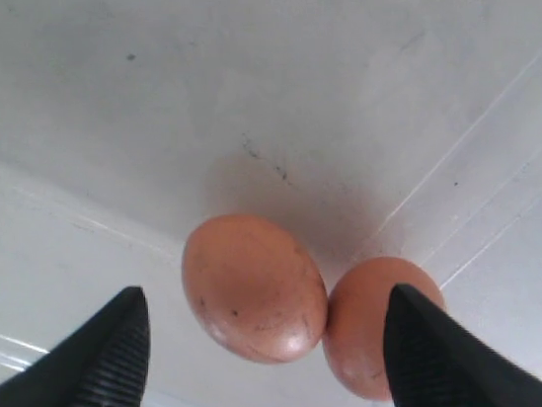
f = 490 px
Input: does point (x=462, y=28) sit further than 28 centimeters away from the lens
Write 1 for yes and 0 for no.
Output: 0
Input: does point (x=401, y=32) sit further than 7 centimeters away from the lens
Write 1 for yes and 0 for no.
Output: 1
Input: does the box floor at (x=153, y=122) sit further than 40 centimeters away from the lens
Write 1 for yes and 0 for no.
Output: 0
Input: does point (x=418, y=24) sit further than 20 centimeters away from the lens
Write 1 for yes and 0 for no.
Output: 0
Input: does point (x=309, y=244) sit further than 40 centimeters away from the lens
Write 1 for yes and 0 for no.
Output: 0
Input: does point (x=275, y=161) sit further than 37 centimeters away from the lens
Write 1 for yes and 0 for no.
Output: 0
